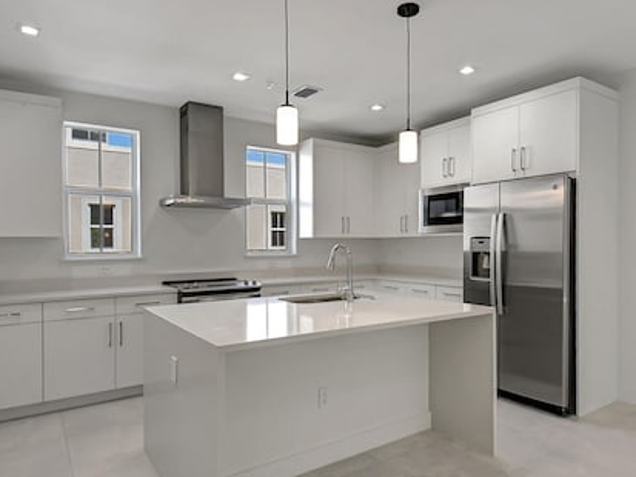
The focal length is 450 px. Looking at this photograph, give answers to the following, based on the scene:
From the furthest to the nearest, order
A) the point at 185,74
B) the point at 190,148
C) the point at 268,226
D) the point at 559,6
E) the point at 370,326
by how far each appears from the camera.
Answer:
the point at 268,226
the point at 190,148
the point at 185,74
the point at 559,6
the point at 370,326

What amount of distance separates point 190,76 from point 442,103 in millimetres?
2499

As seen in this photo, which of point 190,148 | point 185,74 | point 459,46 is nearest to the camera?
point 459,46

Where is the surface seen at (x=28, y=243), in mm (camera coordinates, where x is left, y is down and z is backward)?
(2530, 47, -4008)

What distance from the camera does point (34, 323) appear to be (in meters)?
3.55

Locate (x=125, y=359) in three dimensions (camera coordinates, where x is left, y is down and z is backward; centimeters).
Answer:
(164, 103, -390)

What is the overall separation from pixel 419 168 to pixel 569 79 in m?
1.79

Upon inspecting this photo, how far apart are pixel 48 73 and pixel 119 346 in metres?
2.36

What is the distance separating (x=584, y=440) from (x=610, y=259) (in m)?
1.50

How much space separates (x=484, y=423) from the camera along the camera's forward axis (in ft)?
9.19

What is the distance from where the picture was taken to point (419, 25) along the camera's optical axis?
2918 millimetres

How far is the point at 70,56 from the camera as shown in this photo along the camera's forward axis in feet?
11.3

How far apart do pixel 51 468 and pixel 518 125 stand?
414 centimetres

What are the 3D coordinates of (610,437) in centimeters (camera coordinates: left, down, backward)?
(-198, 135, -301)

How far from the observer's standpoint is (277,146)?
5.38 metres

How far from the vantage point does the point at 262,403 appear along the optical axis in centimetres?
246

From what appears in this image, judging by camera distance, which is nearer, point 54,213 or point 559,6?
point 559,6

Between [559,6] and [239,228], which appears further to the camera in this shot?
[239,228]

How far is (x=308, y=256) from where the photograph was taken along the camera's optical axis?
18.6ft

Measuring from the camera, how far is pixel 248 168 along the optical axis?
533 cm

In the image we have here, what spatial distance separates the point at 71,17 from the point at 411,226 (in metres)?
3.81

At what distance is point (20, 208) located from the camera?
3.76 meters
